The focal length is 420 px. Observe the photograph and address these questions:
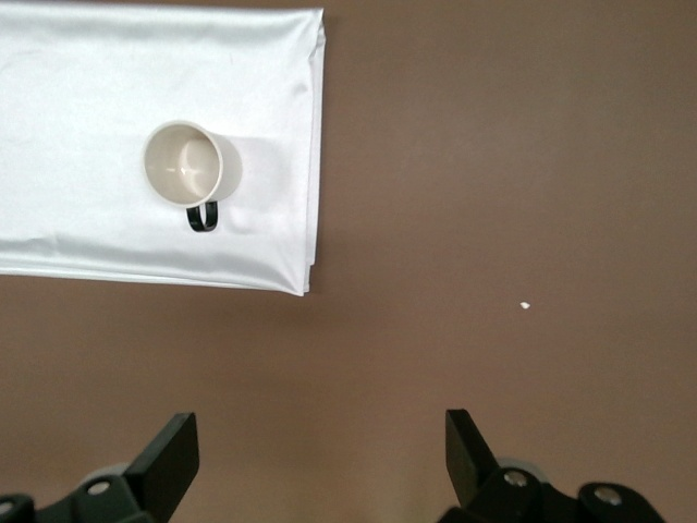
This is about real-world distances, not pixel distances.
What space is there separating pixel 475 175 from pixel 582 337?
0.838ft

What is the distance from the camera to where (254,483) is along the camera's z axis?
0.622m

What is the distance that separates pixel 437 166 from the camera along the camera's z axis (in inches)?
20.70

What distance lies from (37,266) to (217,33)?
0.399m

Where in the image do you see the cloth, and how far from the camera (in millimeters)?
[87, 87], 536 millimeters

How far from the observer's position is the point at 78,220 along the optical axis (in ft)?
1.849

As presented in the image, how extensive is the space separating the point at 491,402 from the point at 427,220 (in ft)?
0.870

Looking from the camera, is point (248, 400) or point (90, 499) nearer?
point (90, 499)

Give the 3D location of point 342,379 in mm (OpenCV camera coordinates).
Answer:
(-12, 161, 583)

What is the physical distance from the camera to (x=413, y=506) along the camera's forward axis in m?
0.610

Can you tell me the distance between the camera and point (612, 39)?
488 mm

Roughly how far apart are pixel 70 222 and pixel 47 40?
229 mm

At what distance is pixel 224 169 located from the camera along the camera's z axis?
1.634 ft

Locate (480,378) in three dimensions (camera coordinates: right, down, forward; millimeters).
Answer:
(176, 156, 569)

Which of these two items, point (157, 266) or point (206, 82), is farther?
point (157, 266)

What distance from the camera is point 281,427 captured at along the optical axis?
0.602 m

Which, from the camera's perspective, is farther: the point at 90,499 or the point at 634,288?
the point at 634,288

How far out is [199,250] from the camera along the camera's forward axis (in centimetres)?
55.7

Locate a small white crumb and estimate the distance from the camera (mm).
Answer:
(524, 306), 549 mm
